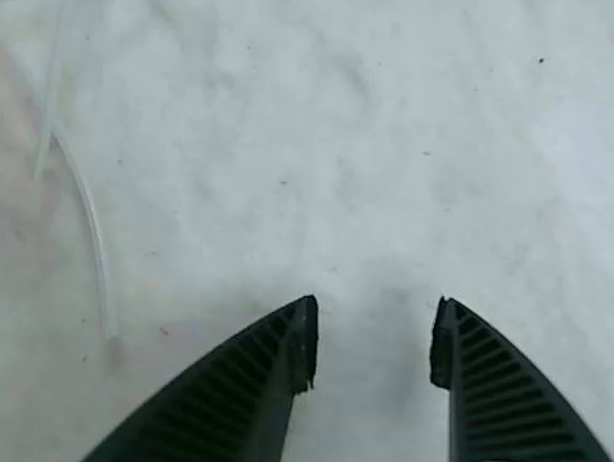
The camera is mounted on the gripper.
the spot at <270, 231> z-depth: 19.2 cm
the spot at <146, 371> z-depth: 18.7 cm
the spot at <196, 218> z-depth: 19.3 cm
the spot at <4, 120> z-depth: 19.8 cm
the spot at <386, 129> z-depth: 19.2 cm
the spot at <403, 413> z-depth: 18.3 cm
